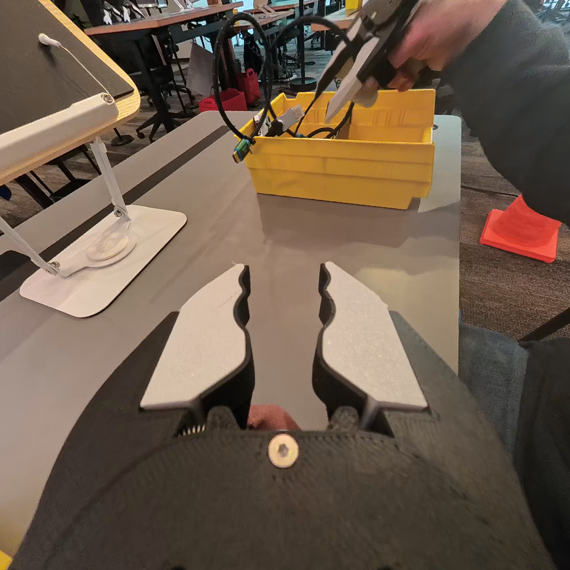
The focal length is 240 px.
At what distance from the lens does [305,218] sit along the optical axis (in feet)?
1.283

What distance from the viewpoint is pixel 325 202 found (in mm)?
412

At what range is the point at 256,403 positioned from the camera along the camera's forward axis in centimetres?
22.5

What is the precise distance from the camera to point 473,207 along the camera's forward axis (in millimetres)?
1425

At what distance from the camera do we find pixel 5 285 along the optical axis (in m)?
0.365

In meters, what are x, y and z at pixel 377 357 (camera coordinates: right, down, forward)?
(0.028, 0.022, 0.073)

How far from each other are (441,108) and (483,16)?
2.564 m

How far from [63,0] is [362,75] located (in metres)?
8.359

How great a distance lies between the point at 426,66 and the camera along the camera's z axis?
1.073 feet

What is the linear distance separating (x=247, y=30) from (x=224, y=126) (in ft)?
9.246

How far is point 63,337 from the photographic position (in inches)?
11.56

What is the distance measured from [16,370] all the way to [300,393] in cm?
32.5

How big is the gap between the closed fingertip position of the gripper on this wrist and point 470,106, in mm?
371

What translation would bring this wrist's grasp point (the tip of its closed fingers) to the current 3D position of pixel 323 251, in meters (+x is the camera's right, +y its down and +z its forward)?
(0.055, -0.038, 0.198)

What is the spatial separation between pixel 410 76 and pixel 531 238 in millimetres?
1268

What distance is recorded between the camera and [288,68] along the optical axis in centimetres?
392.3

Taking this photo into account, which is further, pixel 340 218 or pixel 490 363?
pixel 340 218

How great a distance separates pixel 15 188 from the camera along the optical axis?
88.03 inches

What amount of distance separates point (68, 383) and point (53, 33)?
41.4cm

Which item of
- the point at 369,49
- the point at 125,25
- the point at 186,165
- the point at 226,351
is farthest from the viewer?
the point at 125,25

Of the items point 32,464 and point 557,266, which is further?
point 557,266

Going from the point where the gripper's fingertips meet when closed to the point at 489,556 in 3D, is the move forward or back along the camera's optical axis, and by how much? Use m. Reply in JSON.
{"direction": "back", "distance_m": 0.106}

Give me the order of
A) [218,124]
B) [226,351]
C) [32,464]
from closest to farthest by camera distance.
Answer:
[226,351] < [32,464] < [218,124]

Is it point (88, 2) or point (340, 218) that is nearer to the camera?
point (340, 218)

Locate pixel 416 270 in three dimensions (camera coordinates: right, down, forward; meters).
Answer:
(0.166, -0.018, 0.301)

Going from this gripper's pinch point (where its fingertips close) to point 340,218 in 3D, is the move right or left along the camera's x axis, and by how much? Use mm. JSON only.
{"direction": "right", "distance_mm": 89}

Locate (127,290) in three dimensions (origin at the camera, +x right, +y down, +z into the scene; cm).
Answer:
(-22.0, 0.8, 33.3)
